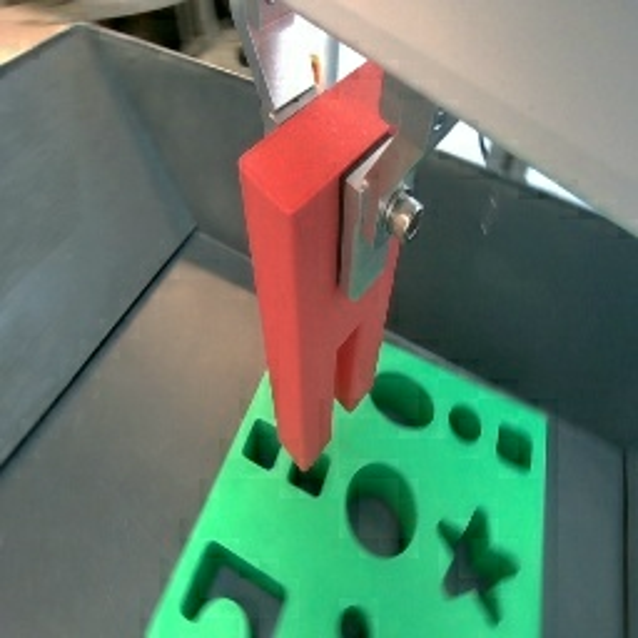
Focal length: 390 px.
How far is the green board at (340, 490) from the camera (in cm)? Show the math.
Actual size ≈ 24.9 cm
Opposite edges: (213, 490), (544, 490)
Size in pixels = 544 − 213 = 331 px
Depth = focal length × actual size ÷ size in pixels = 390 × 24.9 ÷ 331 = 29.3 cm
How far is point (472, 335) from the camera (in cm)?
38.6
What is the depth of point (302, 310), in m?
0.140
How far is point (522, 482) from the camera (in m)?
0.295
